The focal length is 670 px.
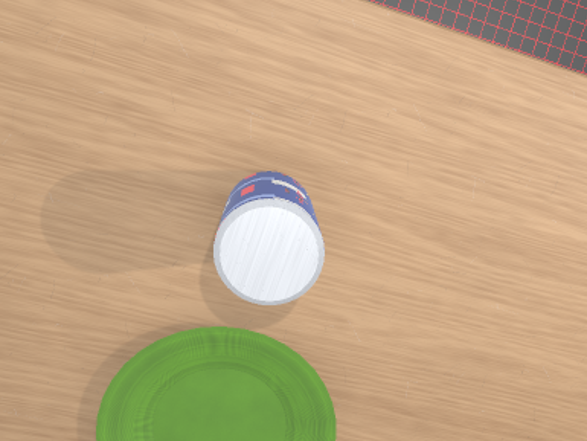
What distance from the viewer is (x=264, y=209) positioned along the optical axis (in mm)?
398

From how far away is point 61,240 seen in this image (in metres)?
0.523

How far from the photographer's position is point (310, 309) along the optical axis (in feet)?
1.772

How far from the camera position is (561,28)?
1.290 meters

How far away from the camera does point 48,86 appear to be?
1.641 ft

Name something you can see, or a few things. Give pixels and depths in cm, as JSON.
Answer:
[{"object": "plate", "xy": [214, 426], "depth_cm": 55.5}, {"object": "can", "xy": [269, 240], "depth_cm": 40.2}]

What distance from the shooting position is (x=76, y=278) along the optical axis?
0.529 m

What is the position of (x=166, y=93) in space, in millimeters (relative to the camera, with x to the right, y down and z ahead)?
(-88, -88, 503)

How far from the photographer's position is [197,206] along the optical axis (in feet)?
1.707

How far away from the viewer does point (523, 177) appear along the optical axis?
1.716 feet

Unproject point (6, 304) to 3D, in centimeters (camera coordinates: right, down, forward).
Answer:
(-21.4, 6.5, 53.2)
